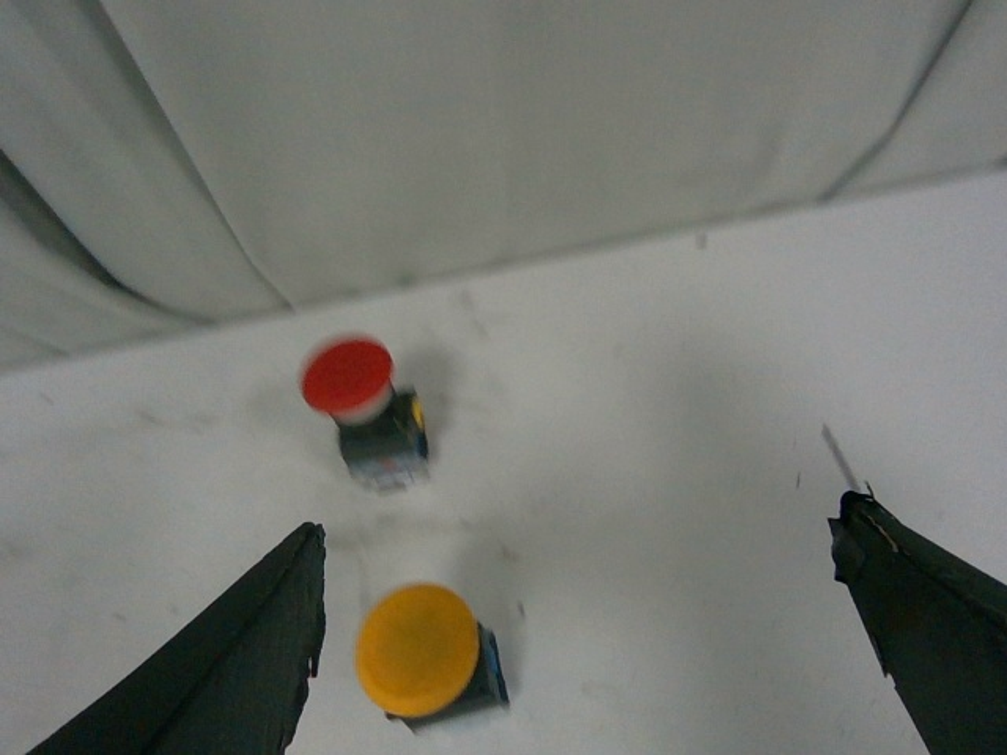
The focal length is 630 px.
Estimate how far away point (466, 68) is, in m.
0.255
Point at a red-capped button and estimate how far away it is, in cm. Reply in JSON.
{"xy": [348, 373], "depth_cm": 24.1}
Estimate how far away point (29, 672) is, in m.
0.269
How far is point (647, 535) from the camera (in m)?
0.268
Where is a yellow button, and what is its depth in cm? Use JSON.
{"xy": [417, 644], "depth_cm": 18.3}
